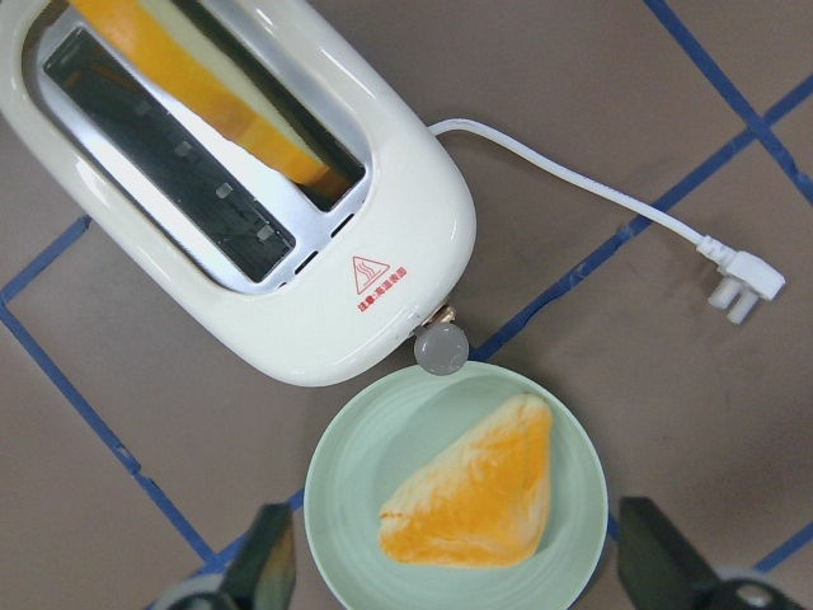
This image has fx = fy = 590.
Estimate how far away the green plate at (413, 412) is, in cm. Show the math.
Actual size: about 19.3 cm
Edges: (306, 486), (605, 486)
Size in pixels = 605 - 306 = 299 px
Distance = focal length * actual size / size in pixels = 590 * 19.3 / 299 = 38.1 cm
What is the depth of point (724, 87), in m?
0.378
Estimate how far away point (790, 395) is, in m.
0.391
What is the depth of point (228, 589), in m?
0.111
